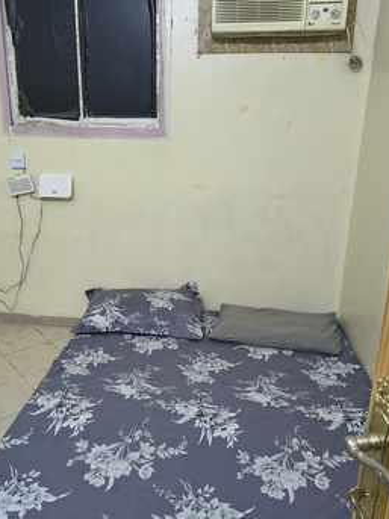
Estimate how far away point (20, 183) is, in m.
2.942
